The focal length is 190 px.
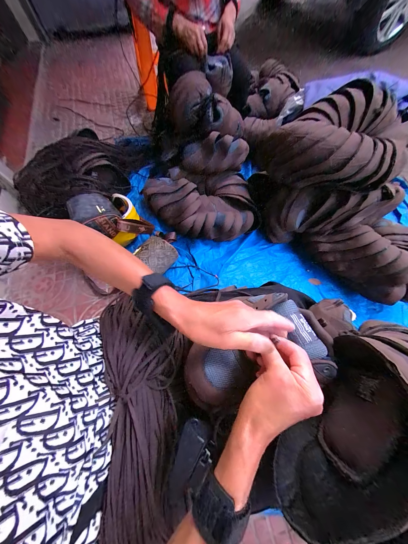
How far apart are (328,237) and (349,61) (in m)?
2.113

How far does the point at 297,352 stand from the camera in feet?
0.669

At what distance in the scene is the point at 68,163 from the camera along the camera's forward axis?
835 mm

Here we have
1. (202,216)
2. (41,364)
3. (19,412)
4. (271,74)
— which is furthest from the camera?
(271,74)

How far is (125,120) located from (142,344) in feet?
4.704

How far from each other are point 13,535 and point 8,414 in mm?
82

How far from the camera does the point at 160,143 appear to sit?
34.86 inches

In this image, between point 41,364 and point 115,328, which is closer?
point 41,364

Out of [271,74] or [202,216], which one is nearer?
[202,216]

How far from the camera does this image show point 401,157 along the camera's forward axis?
0.544 metres

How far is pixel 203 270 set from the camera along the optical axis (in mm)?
779

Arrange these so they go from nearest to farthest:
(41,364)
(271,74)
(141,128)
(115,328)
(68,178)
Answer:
(41,364), (115,328), (68,178), (271,74), (141,128)

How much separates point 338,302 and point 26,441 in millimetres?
528

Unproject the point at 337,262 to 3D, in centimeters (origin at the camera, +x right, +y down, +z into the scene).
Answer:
(49.7, -3.5, 69.5)

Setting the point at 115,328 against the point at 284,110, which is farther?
the point at 284,110

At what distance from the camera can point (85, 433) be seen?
0.211 metres

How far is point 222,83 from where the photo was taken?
2.483 ft

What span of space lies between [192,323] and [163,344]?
0.387 feet

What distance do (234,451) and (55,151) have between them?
1.162 metres

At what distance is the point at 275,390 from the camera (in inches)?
7.20

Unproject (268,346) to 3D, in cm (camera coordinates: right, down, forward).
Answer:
(6.9, 8.0, 20.1)

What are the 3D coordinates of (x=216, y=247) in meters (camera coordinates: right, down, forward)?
(0.056, -0.107, 0.827)

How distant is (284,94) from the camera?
0.981 metres
